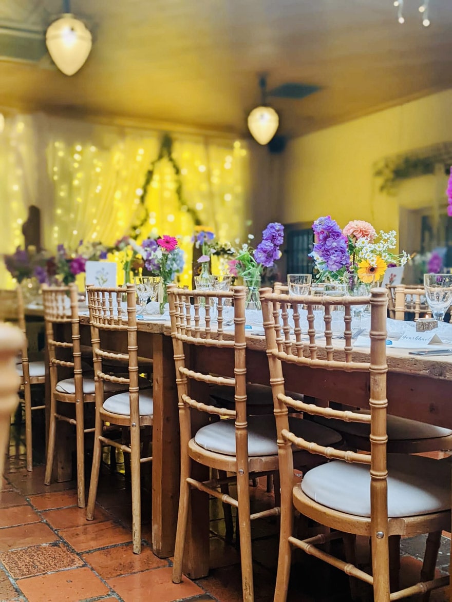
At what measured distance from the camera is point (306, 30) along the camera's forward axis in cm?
443

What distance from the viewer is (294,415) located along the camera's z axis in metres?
2.77

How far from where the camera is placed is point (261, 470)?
171 cm

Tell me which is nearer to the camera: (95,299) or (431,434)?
(431,434)

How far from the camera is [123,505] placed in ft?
8.91

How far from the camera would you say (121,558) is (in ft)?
7.14

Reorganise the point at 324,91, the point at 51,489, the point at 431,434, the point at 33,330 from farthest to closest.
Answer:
the point at 324,91, the point at 33,330, the point at 51,489, the point at 431,434

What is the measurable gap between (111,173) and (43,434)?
183 centimetres

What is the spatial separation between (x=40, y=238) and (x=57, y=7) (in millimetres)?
1442

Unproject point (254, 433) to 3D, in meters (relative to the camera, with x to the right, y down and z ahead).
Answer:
(0.08, 0.38, 1.83)

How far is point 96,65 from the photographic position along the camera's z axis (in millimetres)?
4398

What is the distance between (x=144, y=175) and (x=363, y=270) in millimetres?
3028

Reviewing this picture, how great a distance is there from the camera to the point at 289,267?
4.76m

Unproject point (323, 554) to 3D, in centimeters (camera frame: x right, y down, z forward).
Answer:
(21, 55, 140)

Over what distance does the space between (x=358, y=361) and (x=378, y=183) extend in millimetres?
3142

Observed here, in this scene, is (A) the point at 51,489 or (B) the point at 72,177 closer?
(A) the point at 51,489

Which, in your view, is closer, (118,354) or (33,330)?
(118,354)

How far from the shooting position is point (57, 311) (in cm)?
289

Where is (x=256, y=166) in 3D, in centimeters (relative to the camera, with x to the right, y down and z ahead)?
(23, -103, 495)

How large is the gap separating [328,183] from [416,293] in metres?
2.18

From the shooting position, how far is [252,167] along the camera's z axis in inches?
195

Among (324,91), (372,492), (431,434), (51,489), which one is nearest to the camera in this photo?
(372,492)

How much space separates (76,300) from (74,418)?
2.65 feet
